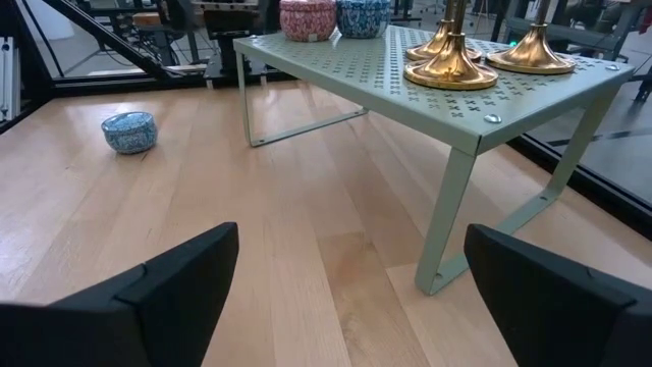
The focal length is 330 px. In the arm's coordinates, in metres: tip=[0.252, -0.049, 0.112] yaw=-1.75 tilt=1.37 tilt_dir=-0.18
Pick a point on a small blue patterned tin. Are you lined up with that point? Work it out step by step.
Small blue patterned tin: pixel (129, 127)
Spot straight below the gripper: below the picture
Offset right in the picture ≈ -0.259 m
Offset up in the picture ≈ 0.307 m
Picture right, in the arm's axes = (cos(yaw), sin(yaw)) = (cos(-1.75), sin(-1.75)) = (-0.178, -0.984)
Picture up, in the arm's axes = (-sin(yaw), cos(yaw)) = (0.984, -0.178)
Move = offset right · picture right + offset up · picture up = -0.259 · (-0.178, -0.984) + 0.307 · (0.984, -0.178) = (0.348, 0.200) m
New position = tip + move = (0.252, -0.049) + (0.348, 0.200) = (0.600, 0.151) m
Length of the move = √(0.348² + 0.200²) = 0.401 m
Lined up (within 0.02 m)? 0.401 ≥ 0.02, so no
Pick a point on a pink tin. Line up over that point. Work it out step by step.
Pink tin: pixel (297, 23)
Spot straight below the gripper: below the picture
Offset right in the picture ≈ -0.039 m
Offset up in the picture ≈ 0.308 m
Picture right, in the arm's axes = (cos(yaw), sin(yaw)) = (cos(-1.75), sin(-1.75)) = (-0.178, -0.984)
Picture up, in the arm's axes = (-sin(yaw), cos(yaw)) = (0.984, -0.178)
Move = offset right · picture right + offset up · picture up = -0.039 · (-0.178, -0.984) + 0.308 · (0.984, -0.178) = (0.310, -0.016) m
New position = tip + move = (0.252, -0.049) + (0.310, -0.016) = (0.562, -0.065) m
Length of the move = √(0.310² + (-0.016)²) = 0.310 m
Already lined up (within 0.02 m)? 0.310 ≥ 0.02, so no
